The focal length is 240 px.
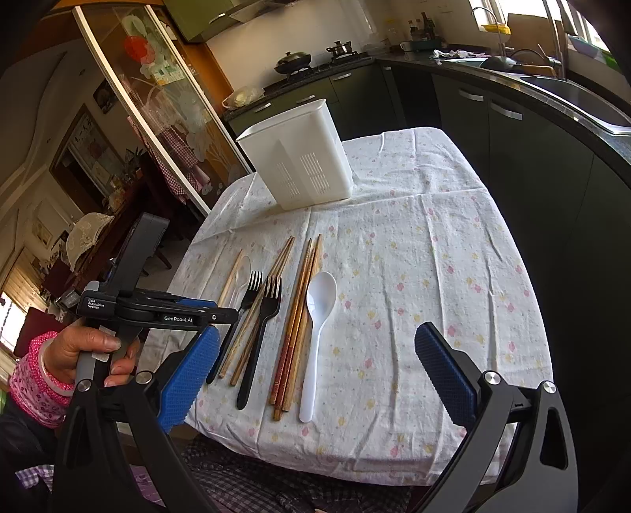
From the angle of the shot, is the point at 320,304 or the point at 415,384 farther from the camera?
the point at 320,304

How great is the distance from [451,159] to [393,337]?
32.9cm

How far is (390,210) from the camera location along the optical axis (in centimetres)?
32.5

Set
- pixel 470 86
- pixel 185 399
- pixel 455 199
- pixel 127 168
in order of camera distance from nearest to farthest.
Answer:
pixel 185 399, pixel 455 199, pixel 470 86, pixel 127 168

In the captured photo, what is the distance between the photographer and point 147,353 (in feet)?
1.124

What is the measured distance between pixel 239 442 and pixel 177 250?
2398 mm

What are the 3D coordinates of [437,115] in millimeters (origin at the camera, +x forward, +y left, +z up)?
(883, -580, 679)

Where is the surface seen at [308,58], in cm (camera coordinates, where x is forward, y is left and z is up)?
(145.9, 3.8, 162.8)

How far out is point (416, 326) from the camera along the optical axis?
21.6 centimetres

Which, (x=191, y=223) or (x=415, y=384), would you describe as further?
(x=191, y=223)

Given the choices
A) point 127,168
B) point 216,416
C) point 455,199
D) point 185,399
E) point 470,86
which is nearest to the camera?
point 185,399

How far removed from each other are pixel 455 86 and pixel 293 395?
38.78 inches

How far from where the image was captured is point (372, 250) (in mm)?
300

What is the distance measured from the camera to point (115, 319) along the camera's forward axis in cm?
15.7

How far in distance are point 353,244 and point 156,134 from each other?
125.6 cm

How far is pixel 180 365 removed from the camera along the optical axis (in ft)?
0.254

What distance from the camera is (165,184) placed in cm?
153.3

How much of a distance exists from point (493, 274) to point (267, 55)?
2465 millimetres

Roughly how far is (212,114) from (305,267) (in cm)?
180.6

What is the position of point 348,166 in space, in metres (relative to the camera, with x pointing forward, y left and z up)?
(0.373, -0.056, 0.153)

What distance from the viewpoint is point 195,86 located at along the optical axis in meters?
1.307

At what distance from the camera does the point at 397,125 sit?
1707mm

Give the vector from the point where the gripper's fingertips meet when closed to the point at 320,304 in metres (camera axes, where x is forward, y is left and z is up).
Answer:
(0.146, -0.007, -0.014)

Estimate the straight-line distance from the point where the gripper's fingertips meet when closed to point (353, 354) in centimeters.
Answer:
11.7

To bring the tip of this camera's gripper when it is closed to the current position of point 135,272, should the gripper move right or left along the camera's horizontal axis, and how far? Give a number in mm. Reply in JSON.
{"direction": "left", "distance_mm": 161}

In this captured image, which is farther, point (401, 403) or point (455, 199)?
point (455, 199)

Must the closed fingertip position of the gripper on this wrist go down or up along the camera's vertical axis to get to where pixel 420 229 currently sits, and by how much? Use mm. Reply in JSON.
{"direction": "up", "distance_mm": 76}
